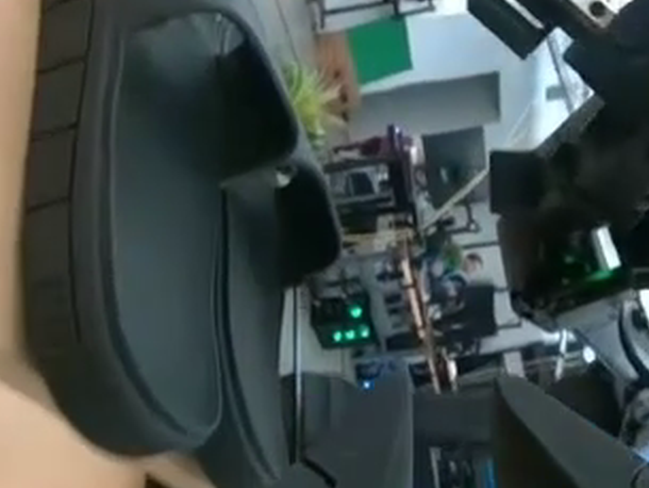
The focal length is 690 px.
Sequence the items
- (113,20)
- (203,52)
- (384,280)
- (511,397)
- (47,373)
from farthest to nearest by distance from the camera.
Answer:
(384,280), (203,52), (113,20), (47,373), (511,397)

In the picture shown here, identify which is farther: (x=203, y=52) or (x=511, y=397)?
(x=203, y=52)

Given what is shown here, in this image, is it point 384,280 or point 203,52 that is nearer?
point 203,52

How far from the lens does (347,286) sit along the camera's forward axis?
5224mm

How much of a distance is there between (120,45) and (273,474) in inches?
6.77

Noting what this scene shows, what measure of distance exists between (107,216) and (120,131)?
2.9 cm

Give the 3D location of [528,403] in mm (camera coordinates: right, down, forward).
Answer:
(27, 21, 88)

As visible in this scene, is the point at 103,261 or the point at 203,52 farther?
the point at 203,52

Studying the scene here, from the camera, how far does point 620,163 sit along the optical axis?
29.2 cm

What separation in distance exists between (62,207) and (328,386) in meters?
0.415

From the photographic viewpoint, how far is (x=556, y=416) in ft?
0.272

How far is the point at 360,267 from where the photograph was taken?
5.192m

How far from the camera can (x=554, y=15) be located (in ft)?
0.870

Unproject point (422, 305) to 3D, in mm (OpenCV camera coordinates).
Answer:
(763, 477, 5251)

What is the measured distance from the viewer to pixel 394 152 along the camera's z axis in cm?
466.0

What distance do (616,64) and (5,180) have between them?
207 millimetres

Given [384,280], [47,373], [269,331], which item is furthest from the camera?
[384,280]

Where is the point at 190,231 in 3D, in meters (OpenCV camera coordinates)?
(-0.046, -0.004, 0.247)

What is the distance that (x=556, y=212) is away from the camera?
35.7cm

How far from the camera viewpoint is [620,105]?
10.19 inches

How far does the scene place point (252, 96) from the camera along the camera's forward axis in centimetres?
26.9

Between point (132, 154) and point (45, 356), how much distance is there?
0.215 ft
